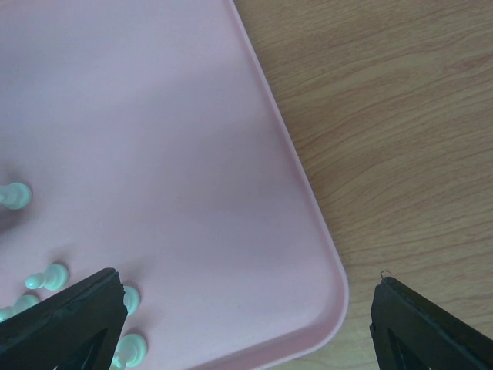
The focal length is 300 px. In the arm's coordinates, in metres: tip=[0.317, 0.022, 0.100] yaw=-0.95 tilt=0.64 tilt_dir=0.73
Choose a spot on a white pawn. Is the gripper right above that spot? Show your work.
White pawn: pixel (54, 279)
Spot straight below the gripper: (262, 267)
Offset right in the picture ≈ -0.130 m
Offset up in the picture ≈ -0.009 m
Picture right, in the arm's axes = (cos(yaw), sin(yaw)) = (cos(-0.95), sin(-0.95)) = (0.582, -0.813)
Picture up, in the arm's axes = (-sin(yaw), cos(yaw)) = (0.813, 0.582)
Move = offset right × picture right + offset up × picture up = -0.130 × (0.582, -0.813) + (-0.009) × (0.813, 0.582) = (-0.083, 0.100) m
New position = tip + move = (0.317, 0.022) + (-0.083, 0.100) = (0.234, 0.122) m
Distance to move = √((-0.083)² + 0.100²) = 0.130 m
Lined up (within 0.02 m)? 0.130 ≥ 0.02, so no
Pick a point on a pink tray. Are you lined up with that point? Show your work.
Pink tray: pixel (144, 132)
Spot straight below the gripper: (262, 267)
Offset right in the picture ≈ -0.080 m
Offset up in the picture ≈ 0.086 m
Picture right, in the arm's axes = (cos(yaw), sin(yaw)) = (cos(-0.95), sin(-0.95)) = (0.582, -0.813)
Picture up, in the arm's axes = (-sin(yaw), cos(yaw)) = (0.813, 0.582)
Move = offset right × picture right + offset up × picture up = -0.080 × (0.582, -0.813) + 0.086 × (0.813, 0.582) = (0.023, 0.115) m
New position = tip + move = (0.317, 0.022) + (0.023, 0.115) = (0.340, 0.137) m
Distance to move = √(0.023² + 0.115²) = 0.117 m
Lined up (within 0.02 m)? 0.117 ≥ 0.02, so no
